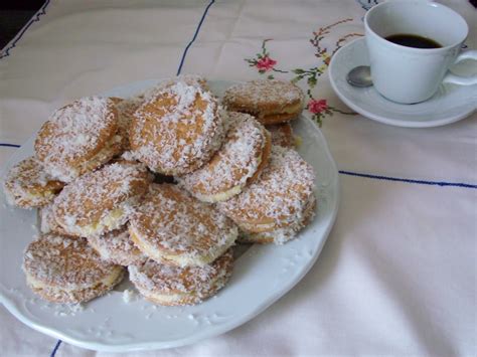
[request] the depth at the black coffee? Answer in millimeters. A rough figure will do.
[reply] 569mm.
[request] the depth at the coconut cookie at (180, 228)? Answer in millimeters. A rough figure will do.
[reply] 442mm.
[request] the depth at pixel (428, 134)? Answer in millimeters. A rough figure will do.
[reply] 549mm.
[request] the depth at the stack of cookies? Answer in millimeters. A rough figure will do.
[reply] 463mm.
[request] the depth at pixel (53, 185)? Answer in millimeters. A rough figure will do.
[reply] 473mm.
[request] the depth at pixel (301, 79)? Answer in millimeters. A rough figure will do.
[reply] 615mm.
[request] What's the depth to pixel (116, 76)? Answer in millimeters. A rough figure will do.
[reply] Maybe 641mm.
